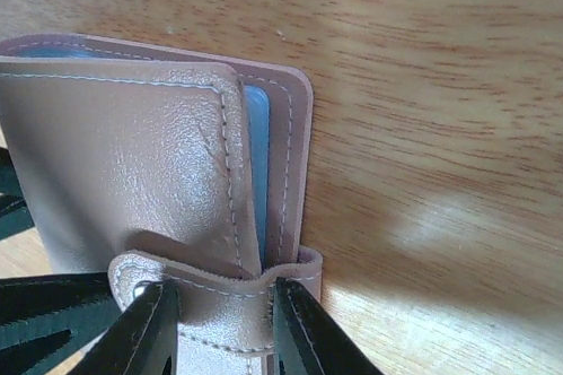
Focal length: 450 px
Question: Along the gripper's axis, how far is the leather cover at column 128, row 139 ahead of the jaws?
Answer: 0.3 inches.

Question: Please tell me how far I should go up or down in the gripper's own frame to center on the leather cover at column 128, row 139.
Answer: Up by 1.4 inches.

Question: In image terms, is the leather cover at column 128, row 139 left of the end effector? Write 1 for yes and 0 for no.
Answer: 1

